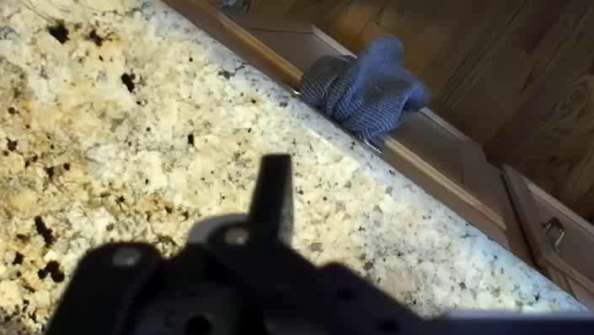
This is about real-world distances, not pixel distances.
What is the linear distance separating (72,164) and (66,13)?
13.9cm

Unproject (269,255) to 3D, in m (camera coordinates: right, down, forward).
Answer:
(-0.005, 0.016, 0.112)

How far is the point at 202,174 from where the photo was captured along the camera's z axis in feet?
1.87

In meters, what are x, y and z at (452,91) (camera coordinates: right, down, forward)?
(0.365, -0.177, 1.413)

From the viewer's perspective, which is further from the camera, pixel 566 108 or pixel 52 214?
pixel 566 108

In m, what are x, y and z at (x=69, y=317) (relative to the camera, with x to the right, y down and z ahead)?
(-0.034, 0.022, 0.097)

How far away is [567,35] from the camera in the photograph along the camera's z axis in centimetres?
132.3

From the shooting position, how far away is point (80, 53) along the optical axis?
0.58m

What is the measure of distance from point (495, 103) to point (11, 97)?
3.538ft

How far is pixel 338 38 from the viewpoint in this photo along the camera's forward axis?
145.6cm

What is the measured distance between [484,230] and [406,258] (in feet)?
0.25

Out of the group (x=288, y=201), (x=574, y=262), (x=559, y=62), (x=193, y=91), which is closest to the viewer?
(x=288, y=201)

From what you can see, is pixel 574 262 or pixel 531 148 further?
pixel 531 148

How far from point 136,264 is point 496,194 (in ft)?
2.99

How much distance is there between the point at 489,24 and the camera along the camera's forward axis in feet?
4.47

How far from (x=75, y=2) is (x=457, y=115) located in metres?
1.03

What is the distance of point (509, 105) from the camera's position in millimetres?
1387

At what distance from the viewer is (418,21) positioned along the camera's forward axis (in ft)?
4.59

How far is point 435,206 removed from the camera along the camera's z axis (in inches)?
20.75

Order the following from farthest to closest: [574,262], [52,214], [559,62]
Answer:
[559,62]
[574,262]
[52,214]

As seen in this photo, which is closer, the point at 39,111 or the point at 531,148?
the point at 39,111

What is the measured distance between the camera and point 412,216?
53.1 centimetres

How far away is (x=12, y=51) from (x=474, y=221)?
45.6 cm
